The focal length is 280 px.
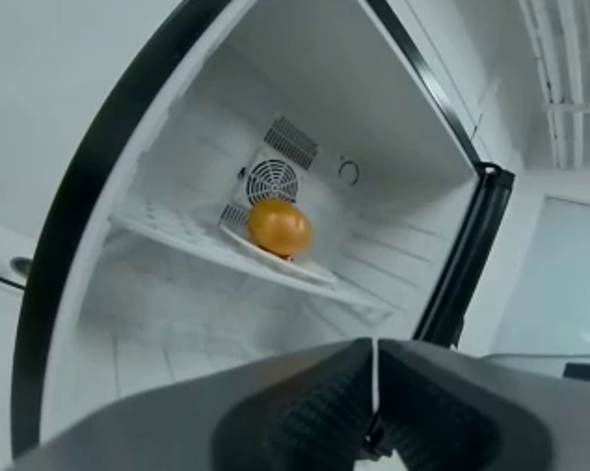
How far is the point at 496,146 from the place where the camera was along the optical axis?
5.649 feet

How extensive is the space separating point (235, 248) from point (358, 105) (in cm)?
23.1

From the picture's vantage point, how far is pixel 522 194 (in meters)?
2.252

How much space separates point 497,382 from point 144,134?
0.625 ft

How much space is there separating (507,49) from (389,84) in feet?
7.341

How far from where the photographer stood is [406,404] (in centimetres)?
8.7

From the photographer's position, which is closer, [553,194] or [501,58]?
[501,58]

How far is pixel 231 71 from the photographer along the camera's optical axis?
0.345 meters

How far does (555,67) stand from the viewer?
1147mm

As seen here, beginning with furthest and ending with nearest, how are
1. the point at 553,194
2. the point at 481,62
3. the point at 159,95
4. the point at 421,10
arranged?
the point at 553,194 > the point at 481,62 > the point at 421,10 > the point at 159,95

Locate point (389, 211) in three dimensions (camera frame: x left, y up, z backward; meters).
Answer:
(-0.158, 0.040, -0.453)

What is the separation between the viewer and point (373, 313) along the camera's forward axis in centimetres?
41.4

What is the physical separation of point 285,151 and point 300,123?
5.0 cm

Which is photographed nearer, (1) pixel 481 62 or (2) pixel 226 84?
(2) pixel 226 84

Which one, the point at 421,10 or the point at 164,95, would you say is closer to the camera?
the point at 164,95

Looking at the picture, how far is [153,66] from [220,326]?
0.381m

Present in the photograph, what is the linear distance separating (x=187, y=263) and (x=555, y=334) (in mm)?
2914

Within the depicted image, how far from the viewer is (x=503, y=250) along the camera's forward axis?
2.287 m

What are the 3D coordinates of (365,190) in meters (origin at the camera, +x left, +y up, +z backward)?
(-0.130, 0.084, -0.510)

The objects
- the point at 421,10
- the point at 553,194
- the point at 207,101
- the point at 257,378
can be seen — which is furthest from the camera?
the point at 553,194

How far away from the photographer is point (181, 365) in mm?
346

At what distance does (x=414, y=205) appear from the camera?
1.372ft

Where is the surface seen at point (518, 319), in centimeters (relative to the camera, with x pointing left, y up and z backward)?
(-202.1, -86.9, -205.6)
